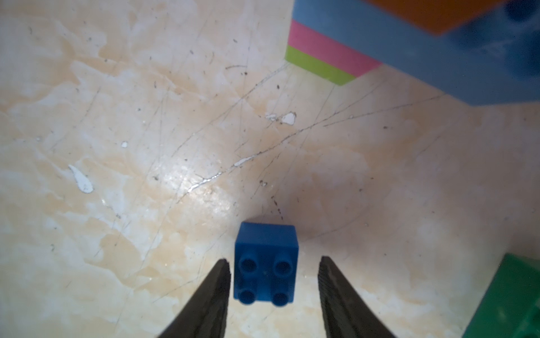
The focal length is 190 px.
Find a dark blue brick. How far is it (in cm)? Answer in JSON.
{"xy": [265, 265], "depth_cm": 9.4}
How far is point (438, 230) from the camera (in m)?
0.113
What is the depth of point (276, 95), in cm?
9.7
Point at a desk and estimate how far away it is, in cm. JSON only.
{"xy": [117, 122], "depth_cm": 9.9}
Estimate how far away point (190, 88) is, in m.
0.096
